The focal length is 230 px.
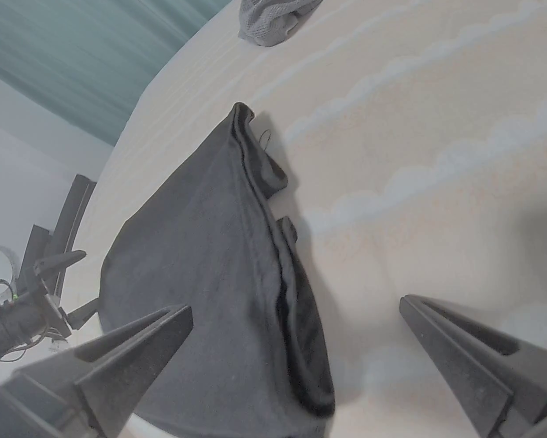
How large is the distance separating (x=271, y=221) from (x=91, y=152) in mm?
2761

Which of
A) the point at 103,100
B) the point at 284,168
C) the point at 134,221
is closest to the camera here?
the point at 284,168

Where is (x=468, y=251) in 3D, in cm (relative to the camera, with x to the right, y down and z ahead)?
(7.6, 1.5, 7.1)

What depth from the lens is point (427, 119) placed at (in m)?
0.10

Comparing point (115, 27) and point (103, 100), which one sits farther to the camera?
point (103, 100)

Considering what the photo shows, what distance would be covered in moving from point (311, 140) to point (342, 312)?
0.347 ft

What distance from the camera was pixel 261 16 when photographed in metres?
0.21

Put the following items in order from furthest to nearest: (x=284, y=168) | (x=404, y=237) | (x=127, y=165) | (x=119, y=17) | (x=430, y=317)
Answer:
(x=119, y=17) → (x=127, y=165) → (x=284, y=168) → (x=404, y=237) → (x=430, y=317)

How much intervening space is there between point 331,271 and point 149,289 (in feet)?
0.59

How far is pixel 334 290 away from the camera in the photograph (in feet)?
0.34

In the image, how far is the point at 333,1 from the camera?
0.20 m

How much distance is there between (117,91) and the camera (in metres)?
1.56

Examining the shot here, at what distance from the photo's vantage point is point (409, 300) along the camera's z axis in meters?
0.08

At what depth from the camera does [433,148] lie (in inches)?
3.60

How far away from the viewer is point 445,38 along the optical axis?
0.10m

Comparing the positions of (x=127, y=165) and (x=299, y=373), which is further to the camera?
(x=127, y=165)

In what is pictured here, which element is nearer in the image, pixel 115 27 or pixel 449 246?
pixel 449 246

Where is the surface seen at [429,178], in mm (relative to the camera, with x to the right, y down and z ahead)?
(71, -17, 90)

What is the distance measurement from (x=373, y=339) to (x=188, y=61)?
2.650 ft

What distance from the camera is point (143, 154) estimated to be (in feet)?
1.45

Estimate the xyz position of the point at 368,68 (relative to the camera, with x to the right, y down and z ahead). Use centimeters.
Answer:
(6.6, -10.5, 13.2)

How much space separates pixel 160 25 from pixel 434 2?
5.659 ft

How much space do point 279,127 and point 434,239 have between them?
0.14 metres
